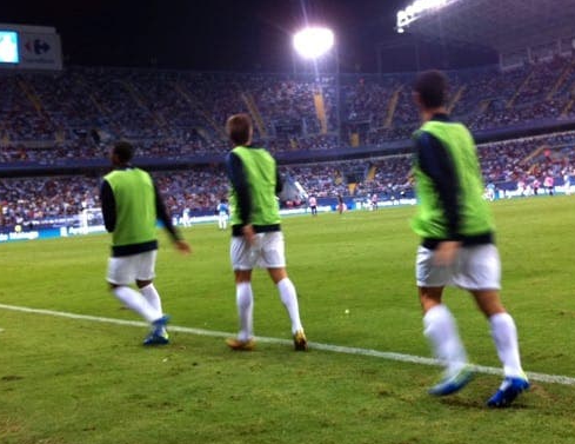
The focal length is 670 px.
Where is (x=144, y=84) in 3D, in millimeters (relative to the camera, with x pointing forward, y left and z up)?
(64851, 13938, 13397)

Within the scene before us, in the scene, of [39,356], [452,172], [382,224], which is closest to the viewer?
[452,172]

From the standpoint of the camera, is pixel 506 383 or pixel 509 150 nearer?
pixel 506 383

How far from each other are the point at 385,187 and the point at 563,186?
1886 cm

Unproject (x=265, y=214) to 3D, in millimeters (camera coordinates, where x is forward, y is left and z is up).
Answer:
(6398, 213, 69)

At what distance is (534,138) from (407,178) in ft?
38.7

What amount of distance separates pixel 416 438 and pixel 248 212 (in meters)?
2.93

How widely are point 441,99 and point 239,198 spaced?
93.0 inches

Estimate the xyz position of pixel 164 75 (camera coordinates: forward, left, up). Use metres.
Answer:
(66.12, 12.25, 14.50)

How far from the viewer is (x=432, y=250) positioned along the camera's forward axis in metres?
4.40

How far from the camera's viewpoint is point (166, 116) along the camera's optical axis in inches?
2489

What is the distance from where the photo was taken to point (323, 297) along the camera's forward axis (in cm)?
962

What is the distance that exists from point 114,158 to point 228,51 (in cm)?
5908

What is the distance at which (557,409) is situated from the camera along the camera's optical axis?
4.05 metres

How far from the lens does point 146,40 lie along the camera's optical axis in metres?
59.3

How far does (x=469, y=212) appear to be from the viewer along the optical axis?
168 inches

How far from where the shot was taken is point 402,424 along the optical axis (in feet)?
13.3

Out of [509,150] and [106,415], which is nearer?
[106,415]

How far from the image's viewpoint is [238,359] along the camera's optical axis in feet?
20.3

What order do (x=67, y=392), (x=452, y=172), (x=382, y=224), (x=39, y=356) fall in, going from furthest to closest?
(x=382, y=224)
(x=39, y=356)
(x=67, y=392)
(x=452, y=172)

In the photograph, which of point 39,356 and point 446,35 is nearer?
point 39,356

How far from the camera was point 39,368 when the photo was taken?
21.3ft

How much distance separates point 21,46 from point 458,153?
5784 cm
